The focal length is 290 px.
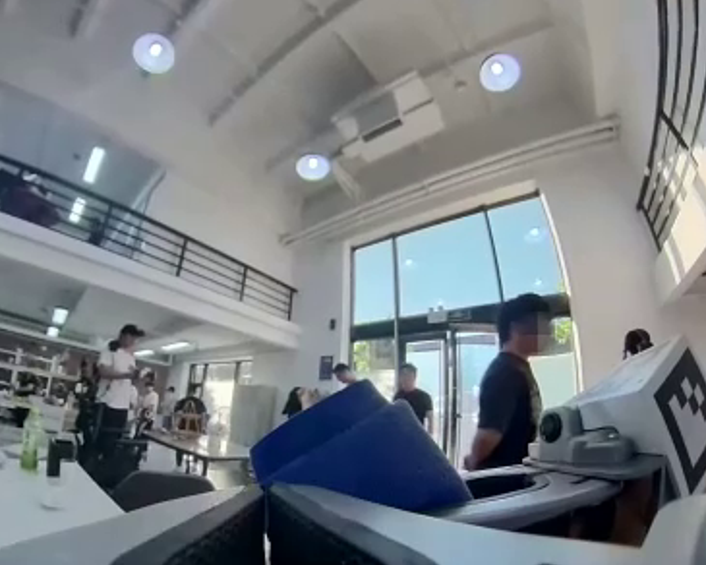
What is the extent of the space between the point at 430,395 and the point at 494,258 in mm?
2306

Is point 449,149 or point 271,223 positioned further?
point 271,223

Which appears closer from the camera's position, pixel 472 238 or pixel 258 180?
pixel 472 238

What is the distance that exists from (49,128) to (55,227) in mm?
2746

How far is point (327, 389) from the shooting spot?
492.0cm

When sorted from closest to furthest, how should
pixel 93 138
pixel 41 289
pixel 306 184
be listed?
pixel 41 289, pixel 93 138, pixel 306 184

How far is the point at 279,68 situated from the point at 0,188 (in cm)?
443.8

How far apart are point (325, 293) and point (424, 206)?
239.9 centimetres

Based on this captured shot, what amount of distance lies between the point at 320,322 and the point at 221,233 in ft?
8.29

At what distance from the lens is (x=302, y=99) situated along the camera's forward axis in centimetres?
480.6

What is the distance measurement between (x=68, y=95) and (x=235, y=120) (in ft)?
9.31

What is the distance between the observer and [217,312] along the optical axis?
4.24m

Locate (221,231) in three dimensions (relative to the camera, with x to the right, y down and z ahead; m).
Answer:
(-2.357, -1.025, 5.090)

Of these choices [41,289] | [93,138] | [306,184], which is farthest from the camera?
[306,184]

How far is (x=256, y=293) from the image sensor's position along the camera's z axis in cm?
538.0

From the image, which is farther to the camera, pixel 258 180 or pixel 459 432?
pixel 258 180

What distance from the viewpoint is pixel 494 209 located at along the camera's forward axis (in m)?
5.03

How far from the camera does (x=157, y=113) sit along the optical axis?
414.6cm

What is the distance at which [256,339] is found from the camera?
16.416ft

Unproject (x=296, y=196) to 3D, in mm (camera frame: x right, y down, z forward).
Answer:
(-1251, -2072, 6953)

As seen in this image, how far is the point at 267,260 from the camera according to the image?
5.97 m

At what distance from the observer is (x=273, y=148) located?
18.375 feet

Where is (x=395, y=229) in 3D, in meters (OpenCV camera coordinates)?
(0.811, -1.002, 5.816)
